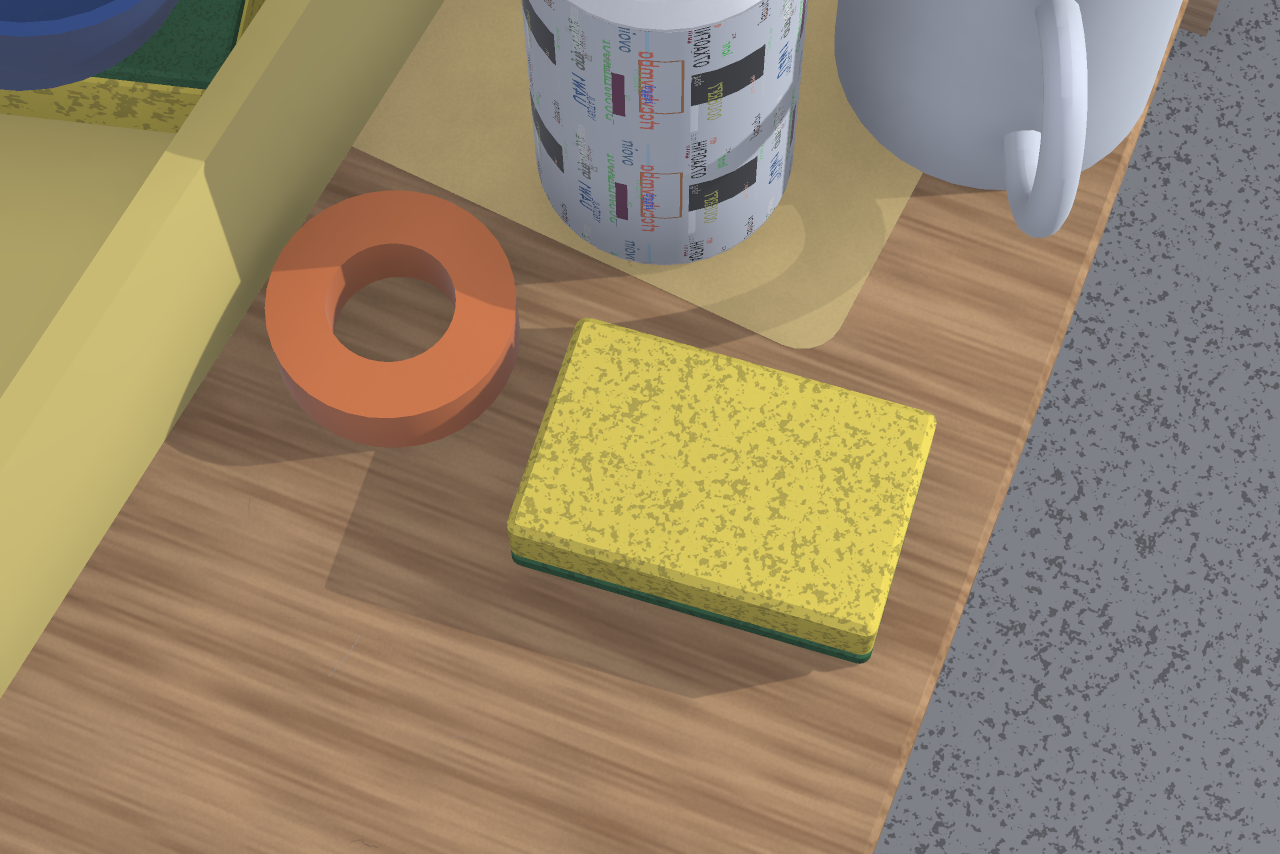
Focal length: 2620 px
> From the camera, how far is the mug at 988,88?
It's about 627 millimeters away.
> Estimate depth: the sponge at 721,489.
Close to 616 millimeters.
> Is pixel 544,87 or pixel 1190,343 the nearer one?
Pretty sure it's pixel 544,87.
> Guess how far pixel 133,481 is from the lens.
Looks like 641 millimeters.
